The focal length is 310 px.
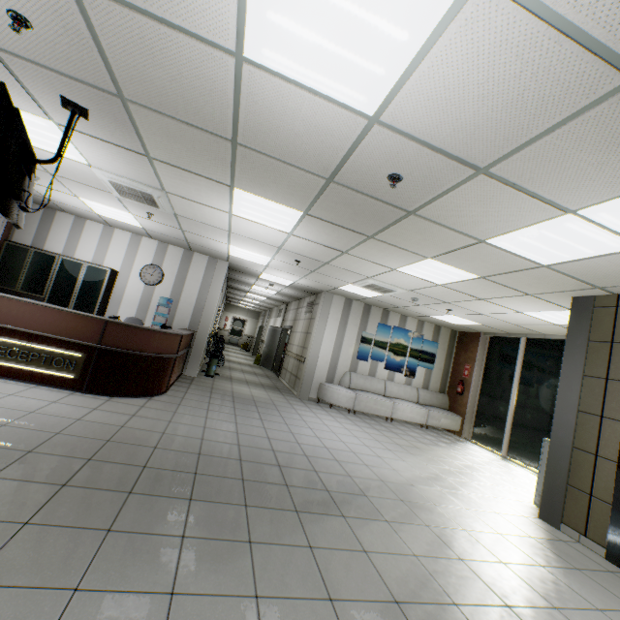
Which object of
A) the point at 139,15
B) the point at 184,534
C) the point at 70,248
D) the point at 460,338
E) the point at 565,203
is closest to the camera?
the point at 139,15

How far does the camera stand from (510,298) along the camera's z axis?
5.67 meters

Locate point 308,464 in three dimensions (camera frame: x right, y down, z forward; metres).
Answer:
(-0.02, 2.12, 4.25)

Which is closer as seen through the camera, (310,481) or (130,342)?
(310,481)

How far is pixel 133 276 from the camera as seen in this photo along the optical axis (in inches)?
320

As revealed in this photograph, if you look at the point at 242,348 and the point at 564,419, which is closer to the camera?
the point at 564,419

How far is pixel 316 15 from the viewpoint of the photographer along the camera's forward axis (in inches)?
65.3

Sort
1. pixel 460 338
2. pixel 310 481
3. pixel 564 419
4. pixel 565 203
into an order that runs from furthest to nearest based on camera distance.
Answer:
pixel 460 338 > pixel 564 419 > pixel 310 481 > pixel 565 203

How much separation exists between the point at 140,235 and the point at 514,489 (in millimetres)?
9978

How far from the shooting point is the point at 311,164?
303cm

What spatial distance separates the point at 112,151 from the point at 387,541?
526cm

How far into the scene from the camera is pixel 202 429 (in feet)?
15.0

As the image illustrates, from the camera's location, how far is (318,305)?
32.4ft

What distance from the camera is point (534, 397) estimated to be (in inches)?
309

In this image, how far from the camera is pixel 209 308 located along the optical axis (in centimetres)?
856

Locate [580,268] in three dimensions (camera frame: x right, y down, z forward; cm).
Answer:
(332, -50, 380)

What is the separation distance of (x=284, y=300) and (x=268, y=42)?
12603mm

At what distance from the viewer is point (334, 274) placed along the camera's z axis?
7141 millimetres

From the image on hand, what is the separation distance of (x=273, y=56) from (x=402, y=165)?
1318 mm

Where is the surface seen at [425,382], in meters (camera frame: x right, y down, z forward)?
(3.85, 2.40, 10.30)

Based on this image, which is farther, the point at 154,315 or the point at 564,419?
the point at 154,315

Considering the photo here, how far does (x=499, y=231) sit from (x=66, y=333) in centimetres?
612

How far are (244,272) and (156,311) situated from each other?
2816 mm
